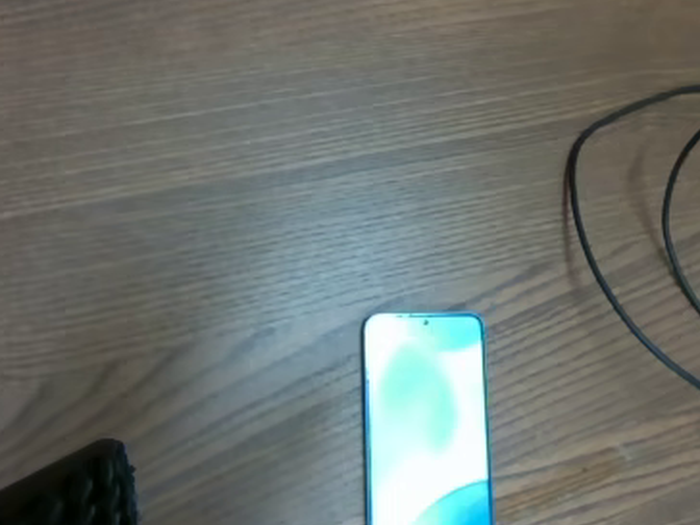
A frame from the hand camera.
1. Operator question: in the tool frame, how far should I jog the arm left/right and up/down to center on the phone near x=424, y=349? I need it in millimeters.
Shift 7 mm to the left and 148 mm down.
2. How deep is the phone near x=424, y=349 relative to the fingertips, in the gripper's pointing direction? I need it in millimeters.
245 mm ahead.
